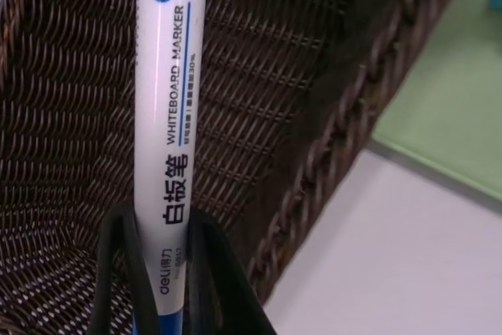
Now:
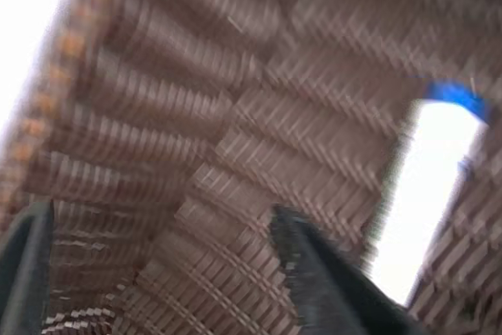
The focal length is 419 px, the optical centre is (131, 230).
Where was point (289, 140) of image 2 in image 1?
hidden
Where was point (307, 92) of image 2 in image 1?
hidden
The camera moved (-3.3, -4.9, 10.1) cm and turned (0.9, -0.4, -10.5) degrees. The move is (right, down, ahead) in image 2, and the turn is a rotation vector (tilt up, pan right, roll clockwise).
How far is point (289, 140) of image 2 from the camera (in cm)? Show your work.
In image 1: hidden, so can't triangulate
Depth ≈ 19.9 cm
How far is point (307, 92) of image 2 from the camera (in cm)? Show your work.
In image 1: hidden, so can't triangulate
Depth ≈ 19.3 cm
